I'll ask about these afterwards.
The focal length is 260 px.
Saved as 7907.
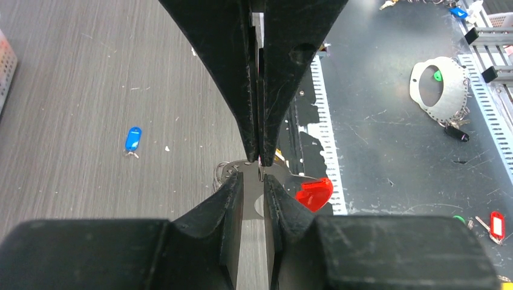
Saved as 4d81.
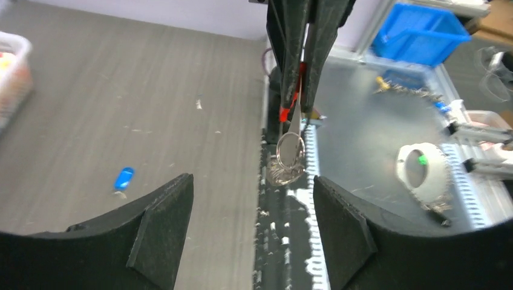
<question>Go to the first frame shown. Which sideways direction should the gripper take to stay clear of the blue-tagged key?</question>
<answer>Right.</answer>
